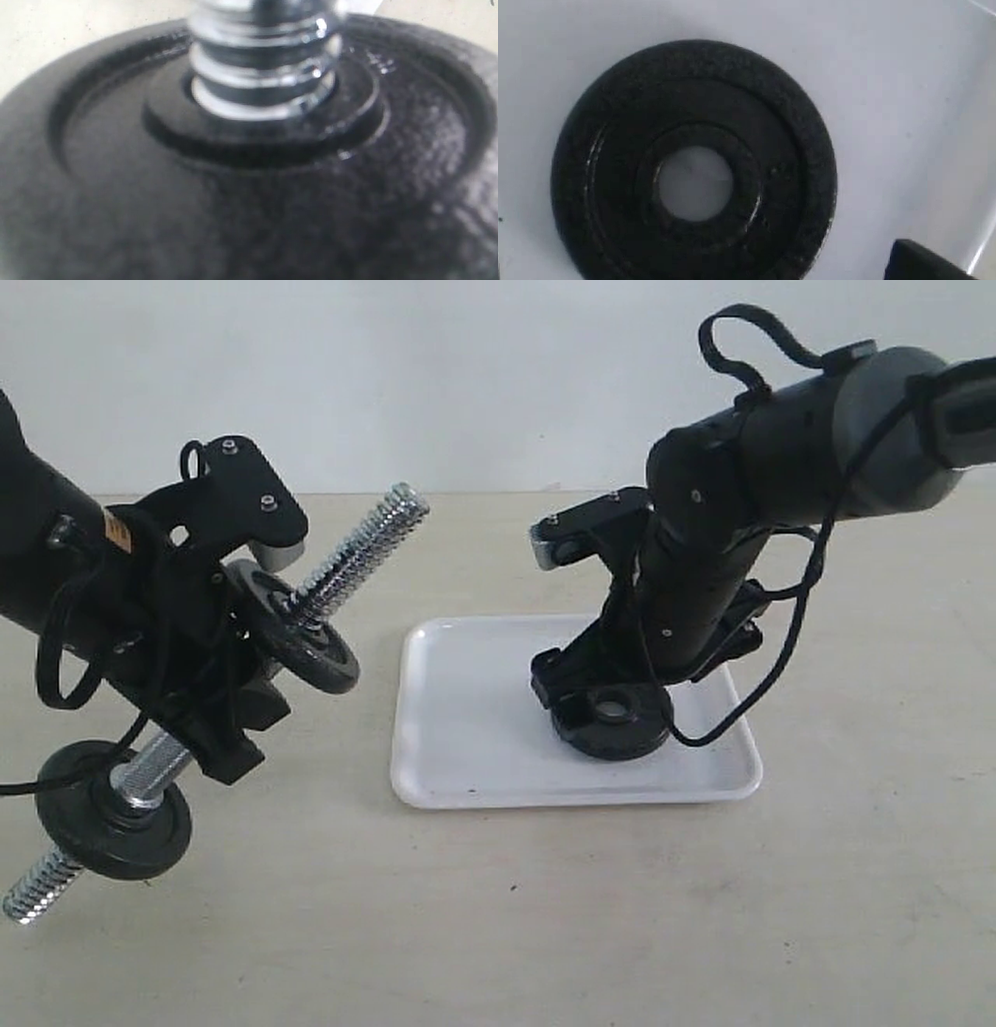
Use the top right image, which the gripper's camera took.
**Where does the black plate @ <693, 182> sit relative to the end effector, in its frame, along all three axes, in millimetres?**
Left by 1 millimeter, then up by 4 millimeters, then forward by 45 millimeters

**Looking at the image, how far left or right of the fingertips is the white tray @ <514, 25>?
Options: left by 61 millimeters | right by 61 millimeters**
left by 61 millimeters

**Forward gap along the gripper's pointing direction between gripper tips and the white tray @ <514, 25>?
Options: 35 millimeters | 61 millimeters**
61 millimeters

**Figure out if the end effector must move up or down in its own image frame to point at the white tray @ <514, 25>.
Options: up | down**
up

